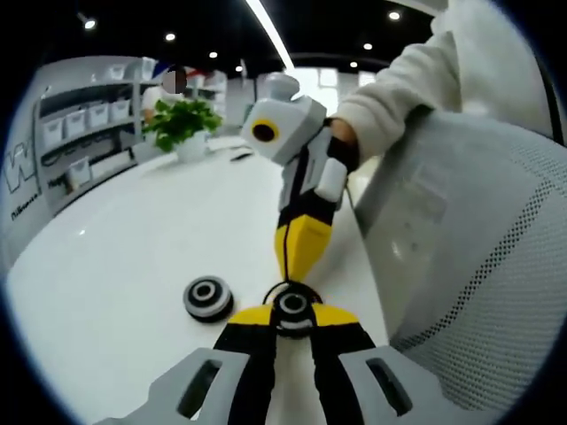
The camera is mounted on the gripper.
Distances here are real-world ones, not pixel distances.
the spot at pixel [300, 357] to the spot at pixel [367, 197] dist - 25cm
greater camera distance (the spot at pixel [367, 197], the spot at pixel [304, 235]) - the spot at pixel [367, 197]
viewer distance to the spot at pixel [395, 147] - 24cm
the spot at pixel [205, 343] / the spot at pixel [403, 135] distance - 34cm
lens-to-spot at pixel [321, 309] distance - 10cm
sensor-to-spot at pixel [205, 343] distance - 11cm
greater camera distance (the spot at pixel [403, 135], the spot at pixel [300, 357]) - the spot at pixel [403, 135]
